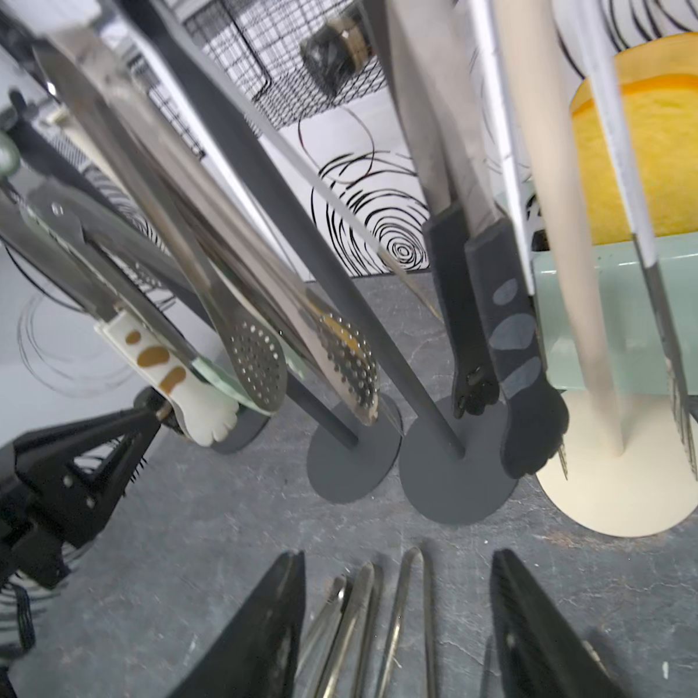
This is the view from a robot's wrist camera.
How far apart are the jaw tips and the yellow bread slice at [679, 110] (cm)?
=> Approx. 28.4cm.
